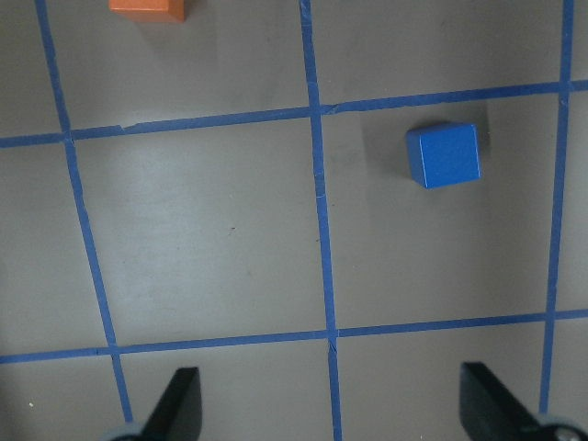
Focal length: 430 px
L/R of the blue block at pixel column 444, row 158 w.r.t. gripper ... right
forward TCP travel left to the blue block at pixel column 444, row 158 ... 9 inches
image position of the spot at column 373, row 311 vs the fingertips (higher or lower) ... higher
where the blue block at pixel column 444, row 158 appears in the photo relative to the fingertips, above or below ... above
